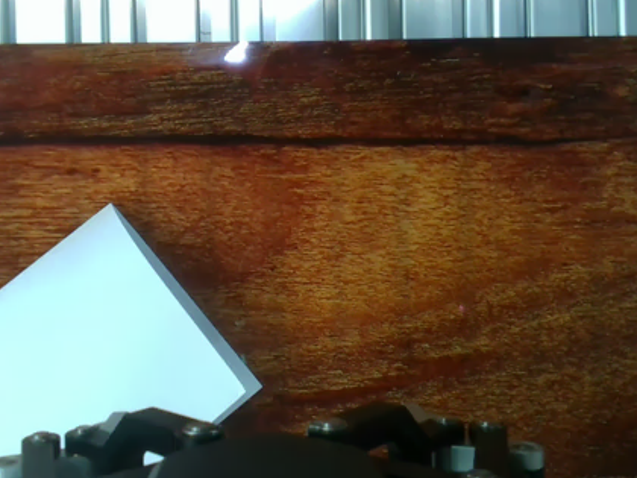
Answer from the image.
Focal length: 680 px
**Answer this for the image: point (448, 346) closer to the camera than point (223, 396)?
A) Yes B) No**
B

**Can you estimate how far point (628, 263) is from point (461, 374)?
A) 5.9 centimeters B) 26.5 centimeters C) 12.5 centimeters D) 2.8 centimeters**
C

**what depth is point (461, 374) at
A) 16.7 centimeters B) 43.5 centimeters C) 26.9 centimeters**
B

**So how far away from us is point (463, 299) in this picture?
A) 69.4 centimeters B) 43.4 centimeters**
B

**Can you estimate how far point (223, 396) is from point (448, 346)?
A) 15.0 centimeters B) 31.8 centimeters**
A

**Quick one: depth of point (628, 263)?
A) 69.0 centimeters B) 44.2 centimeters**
B

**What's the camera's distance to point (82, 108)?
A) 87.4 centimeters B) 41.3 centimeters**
B

